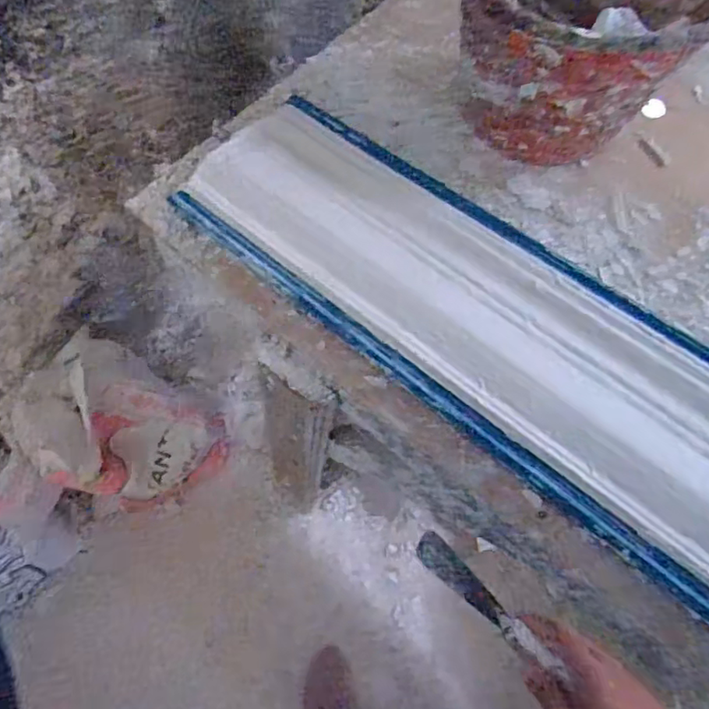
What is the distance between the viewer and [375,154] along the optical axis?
0.623 metres

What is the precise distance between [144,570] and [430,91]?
1.118 meters

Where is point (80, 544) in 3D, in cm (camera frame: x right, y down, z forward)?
(-60.2, 41.4, 128.4)

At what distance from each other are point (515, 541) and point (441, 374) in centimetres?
17.2

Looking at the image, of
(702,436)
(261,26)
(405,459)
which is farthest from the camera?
(261,26)

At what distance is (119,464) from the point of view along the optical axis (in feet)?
3.473

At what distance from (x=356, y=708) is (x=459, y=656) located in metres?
0.216

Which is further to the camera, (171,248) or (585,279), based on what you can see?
(171,248)

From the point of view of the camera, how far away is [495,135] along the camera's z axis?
686 mm

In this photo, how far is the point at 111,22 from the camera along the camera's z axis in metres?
0.712

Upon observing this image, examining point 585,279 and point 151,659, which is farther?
point 151,659

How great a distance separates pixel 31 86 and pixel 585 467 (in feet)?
2.373

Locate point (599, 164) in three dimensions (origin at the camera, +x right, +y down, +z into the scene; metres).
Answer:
(0.299, -0.237, 0.753)

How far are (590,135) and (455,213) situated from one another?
20.0 centimetres

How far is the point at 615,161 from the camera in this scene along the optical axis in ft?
2.439

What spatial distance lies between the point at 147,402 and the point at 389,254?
699 millimetres

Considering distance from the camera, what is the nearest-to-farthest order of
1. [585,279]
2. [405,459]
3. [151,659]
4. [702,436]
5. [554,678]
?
[554,678] < [702,436] < [585,279] < [405,459] < [151,659]

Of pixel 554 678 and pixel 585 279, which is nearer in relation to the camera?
pixel 554 678

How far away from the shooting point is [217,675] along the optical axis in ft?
3.957

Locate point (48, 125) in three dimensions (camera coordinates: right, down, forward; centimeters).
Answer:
(-39.9, -29.9, 72.2)

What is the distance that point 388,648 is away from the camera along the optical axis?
121.6cm

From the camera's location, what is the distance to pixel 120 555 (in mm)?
1296

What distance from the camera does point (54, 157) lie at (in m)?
0.761
